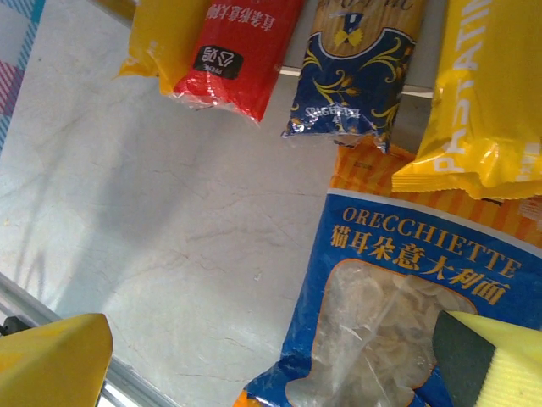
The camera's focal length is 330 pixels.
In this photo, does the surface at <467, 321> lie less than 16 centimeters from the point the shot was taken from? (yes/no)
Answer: yes
